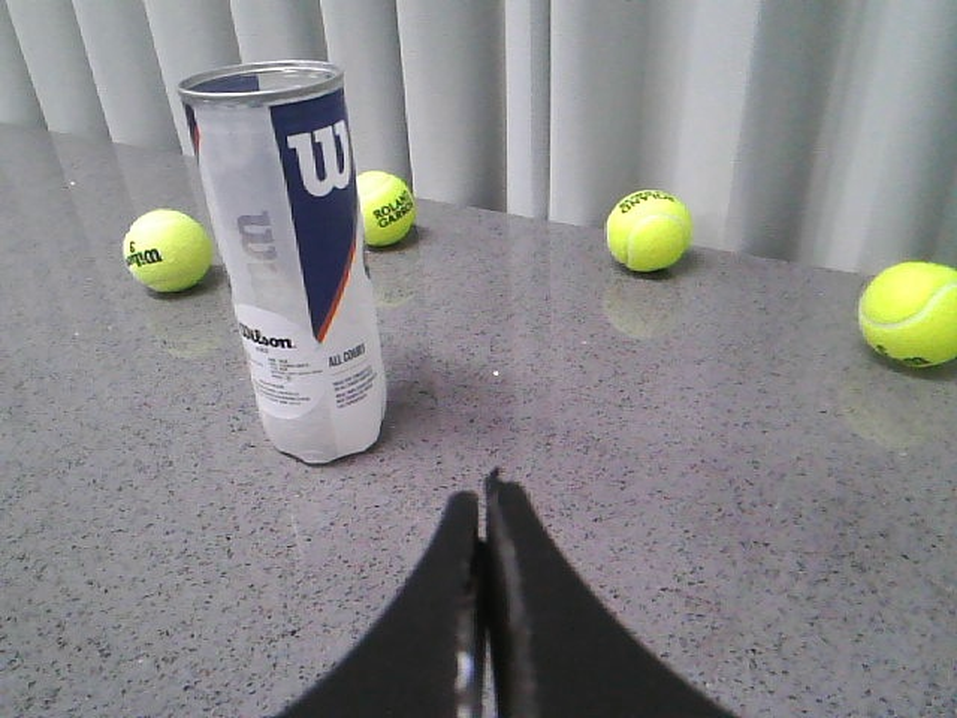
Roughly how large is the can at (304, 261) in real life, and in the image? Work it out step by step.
True span: about 21.0 cm
Edge pixels: (256, 64), (351, 451)
Span in the image = sqrt((351 - 256)^2 + (451 - 64)^2) = 398 px
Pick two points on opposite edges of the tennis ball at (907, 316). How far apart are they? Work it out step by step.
True span: about 6.5 cm
Edge pixels: (907, 262), (907, 364)
Span in the image = 364 - 262 = 102 px
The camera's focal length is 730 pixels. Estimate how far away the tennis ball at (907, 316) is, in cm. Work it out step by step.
Depth = focal length * true span / span in the image = 730 * 6.5 / 102 = 46.5 cm
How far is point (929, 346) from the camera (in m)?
0.463
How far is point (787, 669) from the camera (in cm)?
30.6
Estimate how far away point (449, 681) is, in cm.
6.6
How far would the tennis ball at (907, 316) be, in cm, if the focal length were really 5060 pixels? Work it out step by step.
Depth = focal length * true span / span in the image = 5060 * 6.5 / 102 = 322.5 cm
